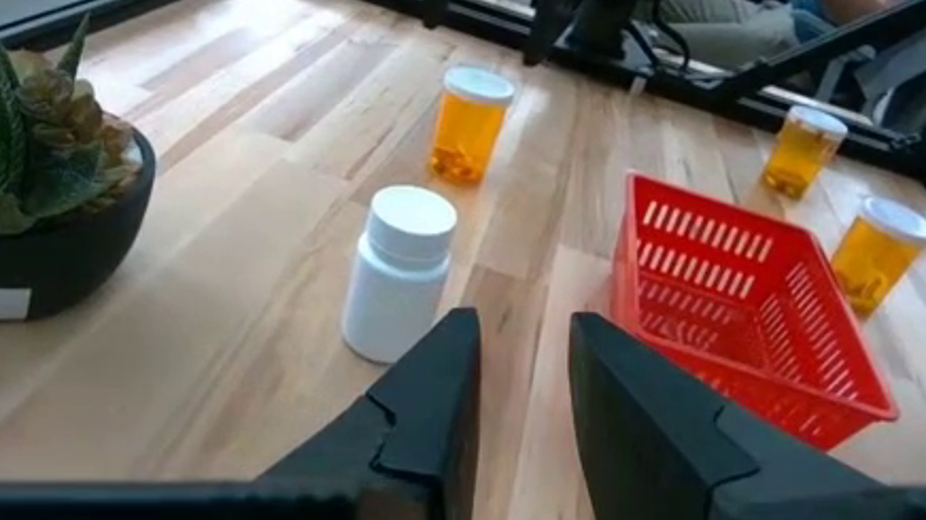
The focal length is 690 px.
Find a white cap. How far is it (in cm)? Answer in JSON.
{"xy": [476, 85], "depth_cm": 42.4}
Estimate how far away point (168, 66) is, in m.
0.486
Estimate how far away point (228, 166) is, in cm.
40.0
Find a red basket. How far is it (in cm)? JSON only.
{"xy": [727, 298], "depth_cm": 40.8}
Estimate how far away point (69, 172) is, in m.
0.227
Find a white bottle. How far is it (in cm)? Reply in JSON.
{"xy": [402, 266], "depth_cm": 27.2}
